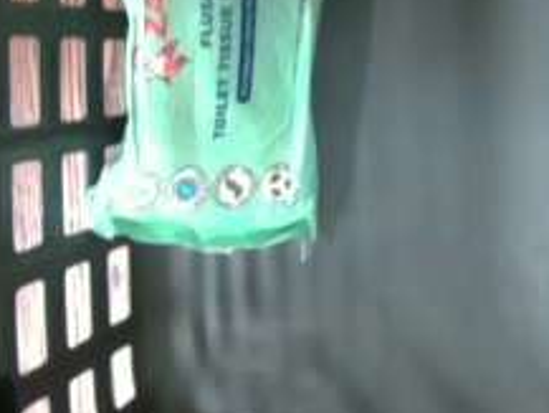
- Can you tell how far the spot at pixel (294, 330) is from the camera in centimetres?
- 30.3 cm
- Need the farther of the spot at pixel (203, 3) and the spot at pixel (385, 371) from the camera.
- The spot at pixel (385, 371)
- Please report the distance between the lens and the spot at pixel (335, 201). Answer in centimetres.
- 28.9 cm
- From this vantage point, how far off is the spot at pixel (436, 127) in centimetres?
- 27.5 cm
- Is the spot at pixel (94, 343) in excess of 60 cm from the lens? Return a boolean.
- False
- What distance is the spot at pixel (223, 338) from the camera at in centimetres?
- 31.1 cm
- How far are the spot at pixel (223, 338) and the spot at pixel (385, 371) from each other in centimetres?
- 6.0 cm
